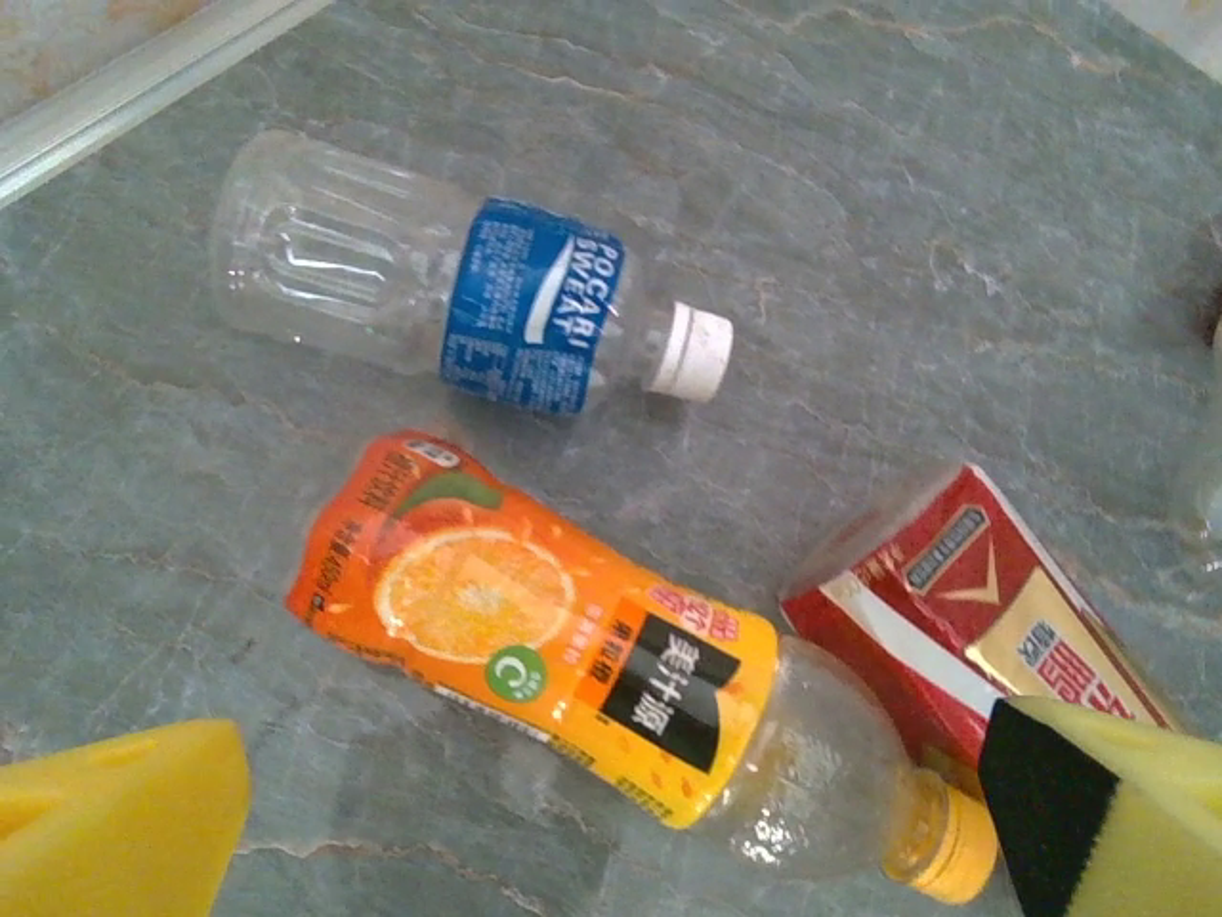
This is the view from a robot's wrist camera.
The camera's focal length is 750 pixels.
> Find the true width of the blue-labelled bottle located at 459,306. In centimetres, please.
About 5.8 cm
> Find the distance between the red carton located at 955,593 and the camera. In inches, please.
About 8.2 in
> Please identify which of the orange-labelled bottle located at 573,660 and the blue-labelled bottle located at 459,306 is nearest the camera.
The orange-labelled bottle
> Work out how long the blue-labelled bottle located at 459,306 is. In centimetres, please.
About 15.9 cm
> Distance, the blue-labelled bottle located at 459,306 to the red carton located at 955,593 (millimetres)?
About 163 mm
